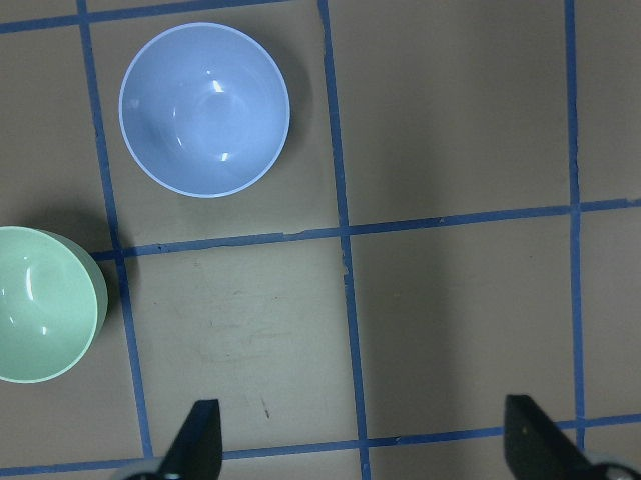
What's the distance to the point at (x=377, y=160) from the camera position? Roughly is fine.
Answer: 48 cm
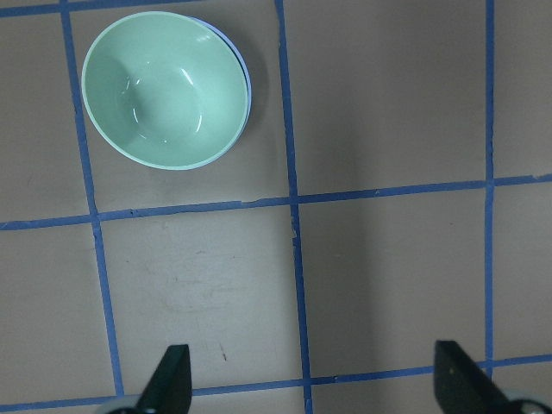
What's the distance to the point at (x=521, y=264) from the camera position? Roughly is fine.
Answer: 51 cm
